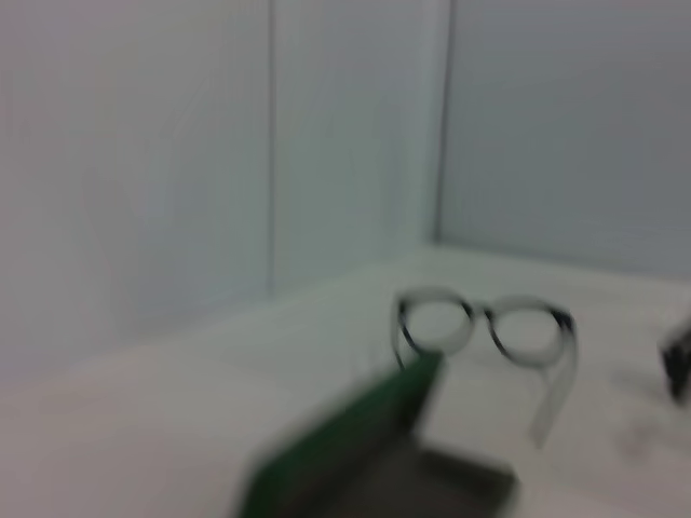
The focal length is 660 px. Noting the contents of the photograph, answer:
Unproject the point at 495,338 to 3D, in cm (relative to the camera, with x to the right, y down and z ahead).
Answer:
(14.3, 7.0, 60.2)

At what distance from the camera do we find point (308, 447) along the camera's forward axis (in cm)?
26.9

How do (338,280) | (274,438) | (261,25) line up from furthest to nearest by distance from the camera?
(338,280) > (261,25) > (274,438)

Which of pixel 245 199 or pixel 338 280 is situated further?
pixel 338 280

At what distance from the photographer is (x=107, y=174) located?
506mm

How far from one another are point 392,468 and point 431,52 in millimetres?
643

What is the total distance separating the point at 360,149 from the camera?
77.8cm

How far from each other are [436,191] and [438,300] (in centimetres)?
29.9

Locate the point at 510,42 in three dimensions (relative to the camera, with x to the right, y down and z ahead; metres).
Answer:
(0.226, -0.290, 0.874)

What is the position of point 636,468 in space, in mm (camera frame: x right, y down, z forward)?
(178, 124, 397)

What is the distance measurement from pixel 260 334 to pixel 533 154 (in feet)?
1.621

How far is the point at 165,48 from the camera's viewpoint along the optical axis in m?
0.526

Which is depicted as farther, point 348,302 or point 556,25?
point 556,25

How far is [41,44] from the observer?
1.458 ft

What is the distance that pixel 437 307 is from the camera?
684mm

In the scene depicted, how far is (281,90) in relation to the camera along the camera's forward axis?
2.110ft

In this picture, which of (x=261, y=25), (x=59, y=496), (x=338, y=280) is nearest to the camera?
(x=59, y=496)

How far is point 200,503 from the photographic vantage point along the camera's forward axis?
350 mm

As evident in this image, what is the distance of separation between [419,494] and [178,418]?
17.6 cm

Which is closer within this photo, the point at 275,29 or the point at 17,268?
the point at 17,268

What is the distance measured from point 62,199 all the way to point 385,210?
1.505 ft

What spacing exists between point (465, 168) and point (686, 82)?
29.1 cm

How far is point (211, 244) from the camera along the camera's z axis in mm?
610
